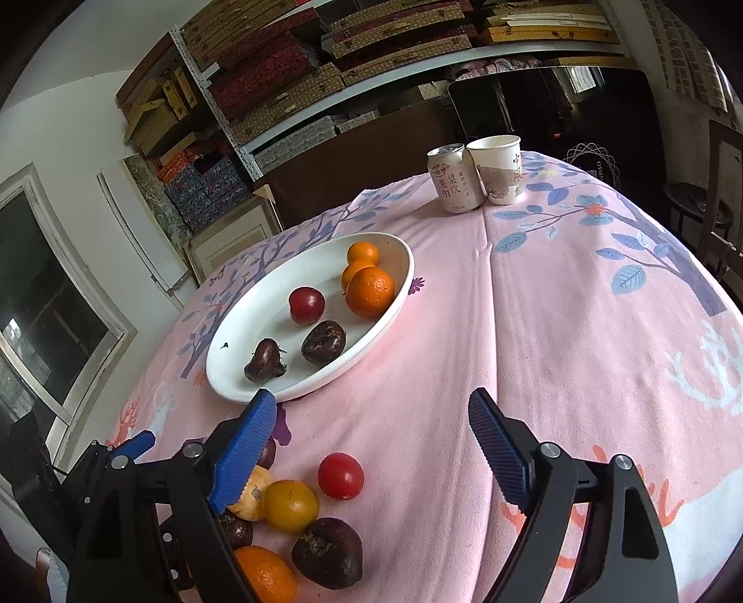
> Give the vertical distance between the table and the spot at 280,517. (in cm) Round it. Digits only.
3
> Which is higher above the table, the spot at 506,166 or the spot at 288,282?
spot at 506,166
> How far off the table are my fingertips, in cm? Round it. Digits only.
6
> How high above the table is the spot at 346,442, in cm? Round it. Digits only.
0
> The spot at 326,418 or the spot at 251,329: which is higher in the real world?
spot at 251,329
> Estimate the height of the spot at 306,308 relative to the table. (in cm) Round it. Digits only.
3
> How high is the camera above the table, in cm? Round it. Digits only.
16
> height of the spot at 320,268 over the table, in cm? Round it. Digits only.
2
